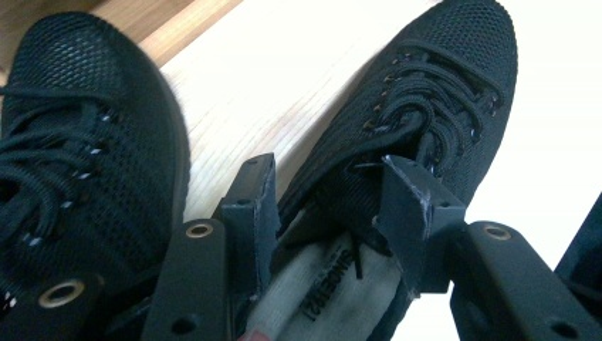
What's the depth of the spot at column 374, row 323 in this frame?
0.182 m
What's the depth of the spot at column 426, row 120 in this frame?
0.136 m
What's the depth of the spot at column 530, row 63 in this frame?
0.244 m
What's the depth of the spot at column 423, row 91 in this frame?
0.146 m
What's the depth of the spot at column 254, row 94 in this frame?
0.232 m
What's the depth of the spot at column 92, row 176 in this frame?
0.130 m
